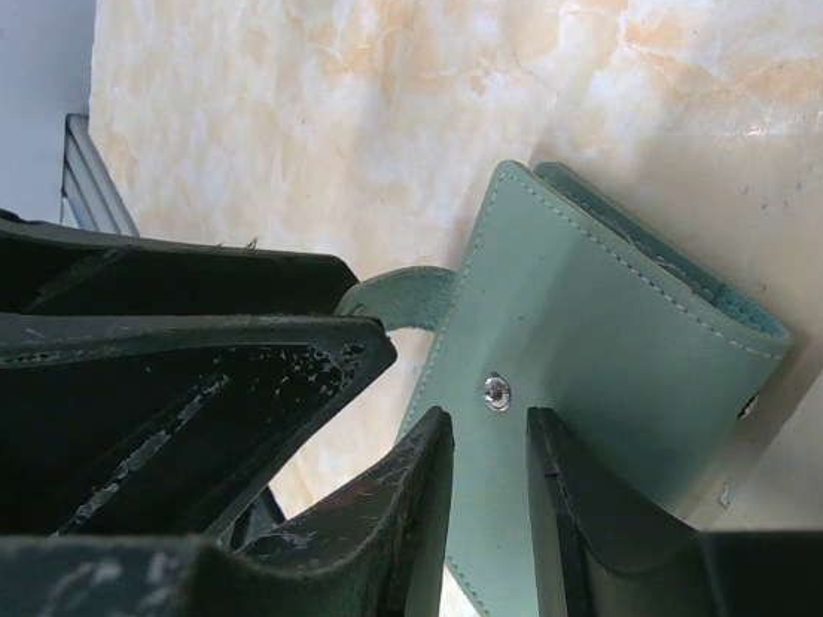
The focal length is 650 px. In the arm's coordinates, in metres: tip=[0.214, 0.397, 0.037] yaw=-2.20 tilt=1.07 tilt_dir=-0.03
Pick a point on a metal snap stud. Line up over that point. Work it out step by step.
Metal snap stud: at (497, 393)
Spot straight below the gripper: (517, 413)
Error right in the picture ~ -0.007 m
Error up in the picture ~ 0.004 m
Picture right, in the arm's axes = (cos(yaw), sin(yaw)) = (cos(-2.20), sin(-2.20)) = (-0.589, -0.808)
Picture up, in the arm's axes = (-sin(yaw), cos(yaw)) = (0.808, -0.589)
Move = error right * picture right + error up * picture up = -0.007 * (-0.589, -0.808) + 0.004 * (0.808, -0.589) = (0.007, 0.003) m
New position = tip + move = (0.214, 0.397) + (0.007, 0.003) = (0.221, 0.400) m
Distance to move = sqrt(0.007**2 + 0.003**2) = 0.008 m
Lined up to begin with (within 0.02 m)? 0.008 < 0.02, so yes
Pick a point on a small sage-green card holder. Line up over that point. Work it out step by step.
Small sage-green card holder: at (621, 339)
Spot straight below the gripper: (517, 413)
Error right in the picture ~ 0.030 m
Error up in the picture ~ 0.020 m
Picture right, in the arm's axes = (cos(yaw), sin(yaw)) = (cos(-2.20), sin(-2.20)) = (-0.589, -0.808)
Picture up, in the arm's axes = (-sin(yaw), cos(yaw)) = (0.808, -0.589)
Move = error right * picture right + error up * picture up = 0.030 * (-0.589, -0.808) + 0.020 * (0.808, -0.589) = (-0.002, -0.036) m
New position = tip + move = (0.214, 0.397) + (-0.002, -0.036) = (0.212, 0.361) m
Distance to move = sqrt((-0.002)**2 + (-0.036)**2) = 0.036 m
Lined up to begin with (within 0.02 m)? 0.036 >= 0.02, so no
